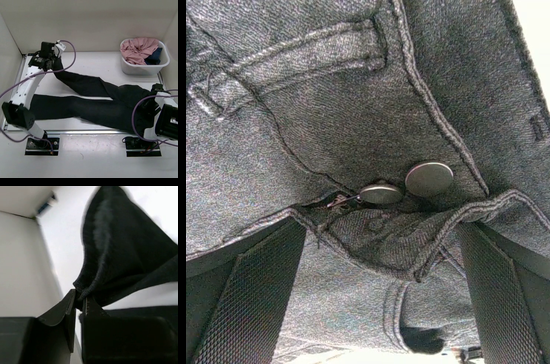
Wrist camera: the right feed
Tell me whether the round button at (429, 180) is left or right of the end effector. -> right
